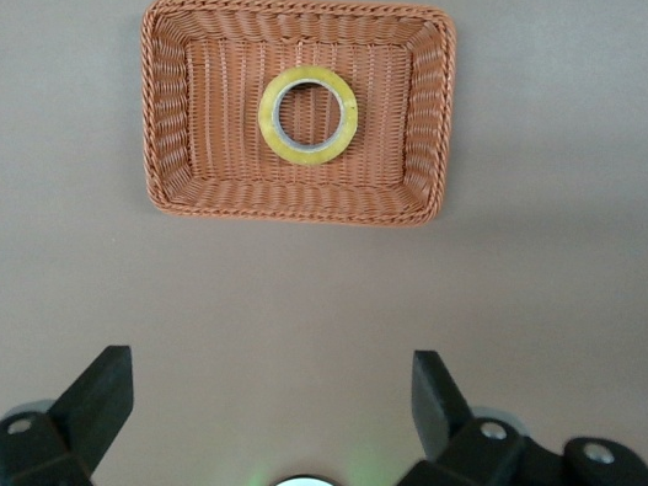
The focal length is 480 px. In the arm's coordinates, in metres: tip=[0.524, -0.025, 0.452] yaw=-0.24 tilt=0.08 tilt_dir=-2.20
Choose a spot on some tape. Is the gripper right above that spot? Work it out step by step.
Tape: at (309, 154)
Spot straight below the gripper: (306, 187)
Offset right in the image ≈ 0.004 m
Offset up in the image ≈ 0.046 m
Image right, in the arm's axes = (cos(yaw), sin(yaw)) = (cos(-0.24), sin(-0.24)) = (0.971, -0.238)
Image up, in the arm's axes = (-sin(yaw), cos(yaw)) = (0.238, 0.971)
Move = offset right × image right + offset up × image up = 0.004 × (0.971, -0.238) + 0.046 × (0.238, 0.971) = (0.015, 0.044) m
New position = tip + move = (0.524, -0.025) + (0.015, 0.044) = (0.539, 0.019) m
Length of the move = √(0.015² + 0.044²) = 0.046 m
Lined up (within 0.02 m)? 0.046 ≥ 0.02, so no
